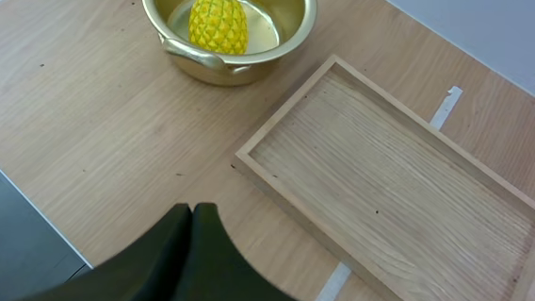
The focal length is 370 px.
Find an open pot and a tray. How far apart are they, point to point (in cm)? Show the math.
Open pot: pixel (252, 69), depth ≈ 34.0 cm
Tray: pixel (384, 175), depth ≈ 34.4 cm
Offset across the image ≈ 16.0 cm
Depth offset = 34.4 - 34.0 = 0.4 cm
Total distance = √(offset across the image² + depth offset²) = √(16.0² + 0.4²) = 16.0 cm
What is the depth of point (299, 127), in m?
0.356
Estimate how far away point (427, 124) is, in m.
0.358
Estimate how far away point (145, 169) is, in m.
0.327
